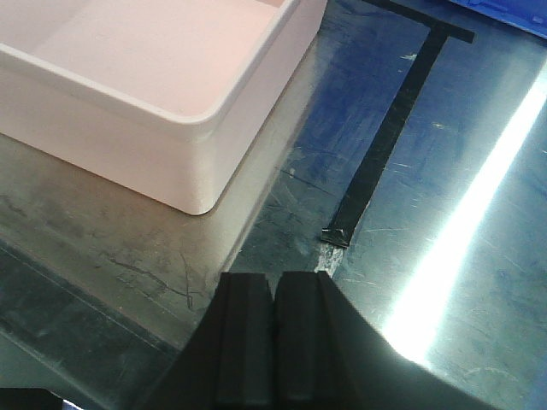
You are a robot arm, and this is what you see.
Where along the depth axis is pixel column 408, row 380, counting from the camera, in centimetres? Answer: about 6.8 cm
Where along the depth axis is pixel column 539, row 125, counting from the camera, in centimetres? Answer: about 33.8 cm
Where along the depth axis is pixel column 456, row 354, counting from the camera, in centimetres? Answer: about 23.3 cm
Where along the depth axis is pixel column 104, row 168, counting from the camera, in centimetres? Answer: about 25.6 cm
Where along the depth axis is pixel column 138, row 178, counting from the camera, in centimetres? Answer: about 24.7 cm
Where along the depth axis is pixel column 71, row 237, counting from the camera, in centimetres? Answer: about 24.8 cm
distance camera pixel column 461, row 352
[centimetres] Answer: about 23.4 cm
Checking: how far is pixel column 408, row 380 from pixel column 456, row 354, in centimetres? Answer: about 19.3 cm
